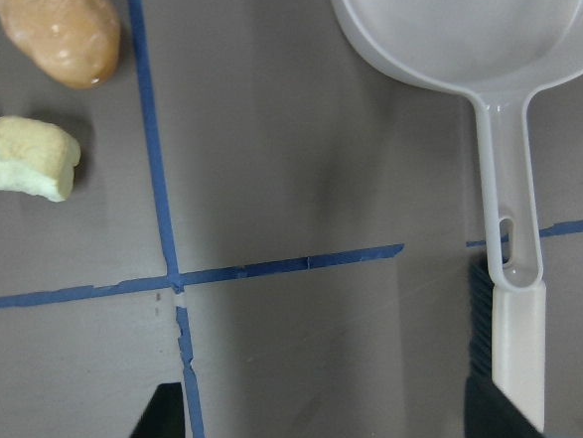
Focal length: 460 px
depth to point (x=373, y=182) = 37 cm
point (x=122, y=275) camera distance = 36 cm
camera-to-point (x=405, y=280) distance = 38 cm
